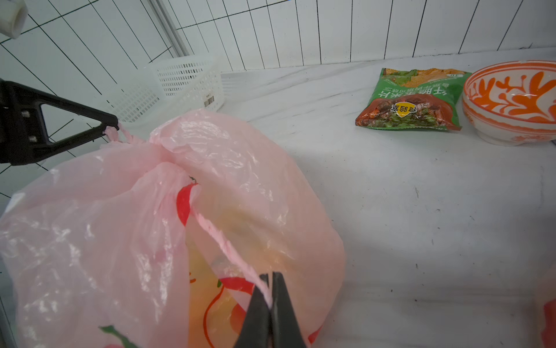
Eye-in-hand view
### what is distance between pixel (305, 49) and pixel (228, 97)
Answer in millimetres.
248 millimetres

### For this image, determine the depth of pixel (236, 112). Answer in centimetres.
48.6 centimetres

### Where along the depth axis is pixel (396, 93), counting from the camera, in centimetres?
32.3 centimetres

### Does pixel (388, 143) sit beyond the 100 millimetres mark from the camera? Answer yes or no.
Yes

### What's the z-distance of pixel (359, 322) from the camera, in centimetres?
18.3 centimetres

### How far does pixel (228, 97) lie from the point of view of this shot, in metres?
0.548 metres

